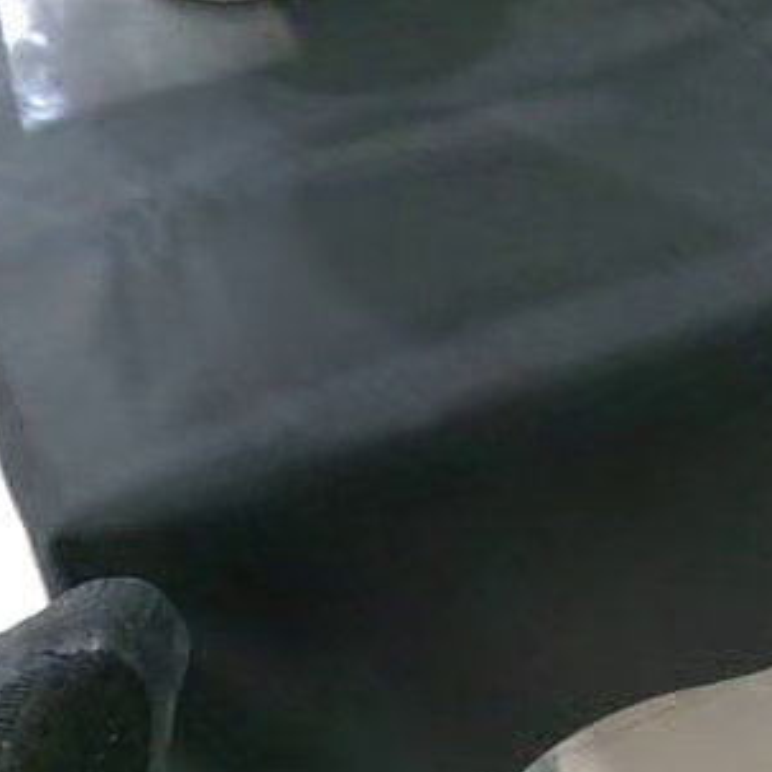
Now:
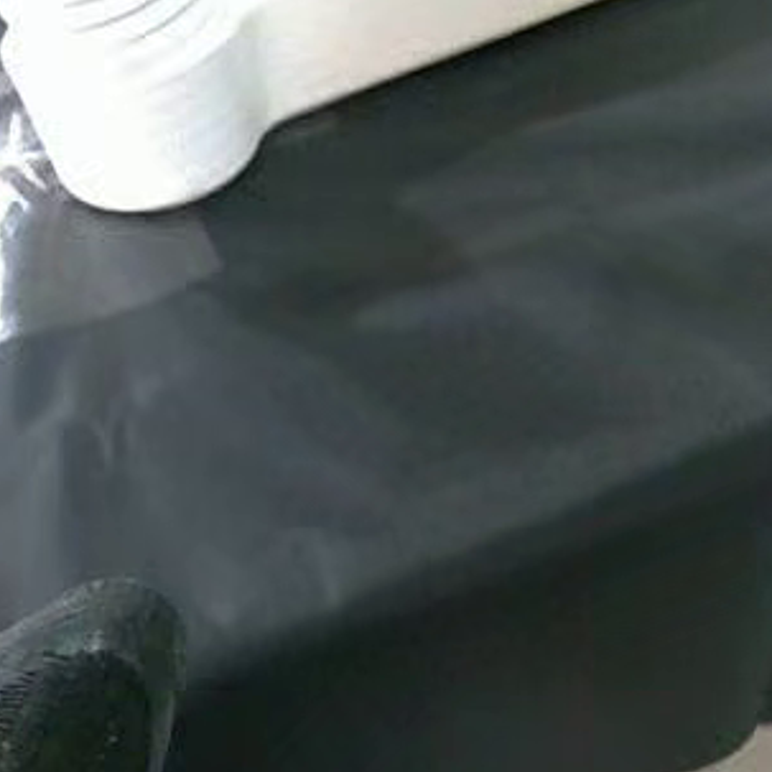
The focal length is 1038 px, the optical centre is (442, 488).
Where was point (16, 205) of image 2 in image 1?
out of view
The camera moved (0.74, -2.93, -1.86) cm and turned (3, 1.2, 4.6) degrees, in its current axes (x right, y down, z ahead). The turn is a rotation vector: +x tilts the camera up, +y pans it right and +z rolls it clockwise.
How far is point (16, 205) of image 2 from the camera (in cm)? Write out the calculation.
Match in image 1: out of view, so can't triangulate
Depth by eye ≈ 26.9 cm
